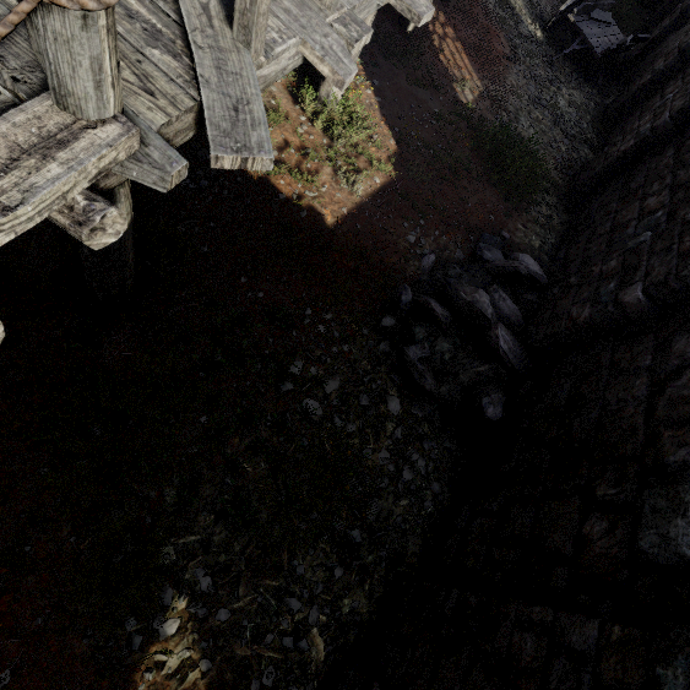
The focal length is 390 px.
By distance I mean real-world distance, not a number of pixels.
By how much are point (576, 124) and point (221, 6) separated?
10821 mm

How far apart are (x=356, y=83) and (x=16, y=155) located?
6.78 meters

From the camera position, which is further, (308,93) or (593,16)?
(593,16)

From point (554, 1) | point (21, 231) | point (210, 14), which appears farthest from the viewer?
point (554, 1)

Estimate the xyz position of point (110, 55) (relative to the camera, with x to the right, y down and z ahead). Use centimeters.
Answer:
(-132, -164, 224)

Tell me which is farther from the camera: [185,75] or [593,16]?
[593,16]

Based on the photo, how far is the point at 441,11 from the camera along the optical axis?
971 centimetres

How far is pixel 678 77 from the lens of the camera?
927cm

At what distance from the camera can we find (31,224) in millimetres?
2233

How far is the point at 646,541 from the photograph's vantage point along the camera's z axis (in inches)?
109

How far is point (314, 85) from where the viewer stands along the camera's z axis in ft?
22.3

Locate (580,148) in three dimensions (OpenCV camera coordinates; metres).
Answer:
(6.27, -5.22, 10.12)

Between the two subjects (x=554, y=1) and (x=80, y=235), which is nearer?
(x=80, y=235)

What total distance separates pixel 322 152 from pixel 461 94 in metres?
4.58

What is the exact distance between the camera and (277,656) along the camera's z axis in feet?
12.5

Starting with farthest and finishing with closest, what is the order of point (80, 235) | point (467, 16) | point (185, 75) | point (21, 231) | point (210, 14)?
point (467, 16) → point (210, 14) → point (185, 75) → point (80, 235) → point (21, 231)

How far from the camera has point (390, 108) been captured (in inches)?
296

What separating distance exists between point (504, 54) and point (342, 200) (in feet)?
26.6

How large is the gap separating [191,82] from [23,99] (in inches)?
45.0

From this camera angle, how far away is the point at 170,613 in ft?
11.9

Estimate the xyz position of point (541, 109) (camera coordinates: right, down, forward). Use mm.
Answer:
(5177, -6204, 10041)

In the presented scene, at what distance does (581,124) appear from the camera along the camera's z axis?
10590 millimetres

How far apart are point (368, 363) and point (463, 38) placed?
31.4ft
